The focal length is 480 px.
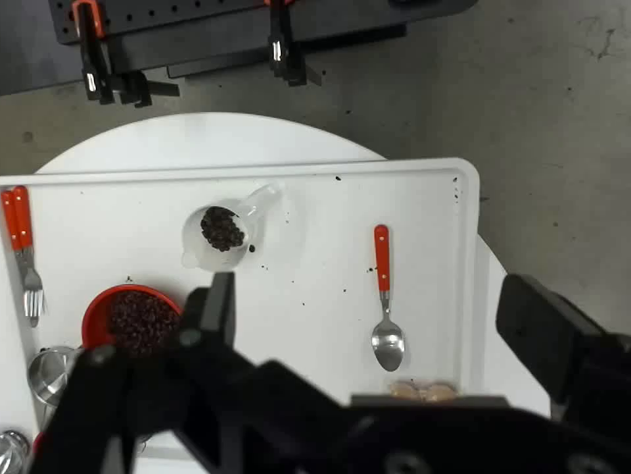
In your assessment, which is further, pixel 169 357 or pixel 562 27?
pixel 562 27

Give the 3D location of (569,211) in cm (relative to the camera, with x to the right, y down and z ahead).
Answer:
(64.1, -6.4, 129.0)

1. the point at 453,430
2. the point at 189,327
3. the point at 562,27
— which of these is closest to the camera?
the point at 453,430

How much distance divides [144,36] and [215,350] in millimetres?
498

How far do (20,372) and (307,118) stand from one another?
2.952ft

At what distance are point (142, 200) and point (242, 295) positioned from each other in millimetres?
189

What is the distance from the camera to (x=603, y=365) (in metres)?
0.11

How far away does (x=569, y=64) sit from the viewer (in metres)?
1.21

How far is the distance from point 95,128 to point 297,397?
1462mm

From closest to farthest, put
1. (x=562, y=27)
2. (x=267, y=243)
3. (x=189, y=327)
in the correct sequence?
(x=189, y=327) → (x=267, y=243) → (x=562, y=27)

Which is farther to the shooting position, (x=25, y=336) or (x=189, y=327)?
(x=25, y=336)

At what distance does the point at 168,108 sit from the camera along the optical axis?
1.34m

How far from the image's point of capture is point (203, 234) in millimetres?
635

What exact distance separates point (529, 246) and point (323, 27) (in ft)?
3.34

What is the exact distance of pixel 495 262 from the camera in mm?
636

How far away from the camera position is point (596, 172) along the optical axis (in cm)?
126.0

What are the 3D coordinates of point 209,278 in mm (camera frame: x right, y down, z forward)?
(-148, 57, 661)

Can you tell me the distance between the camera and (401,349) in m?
0.65

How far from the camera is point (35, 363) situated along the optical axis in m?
0.71

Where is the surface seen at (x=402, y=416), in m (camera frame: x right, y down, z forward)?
(0.016, 0.034, 0.093)

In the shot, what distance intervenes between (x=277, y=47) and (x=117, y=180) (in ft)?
0.98

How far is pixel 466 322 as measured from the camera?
639 millimetres
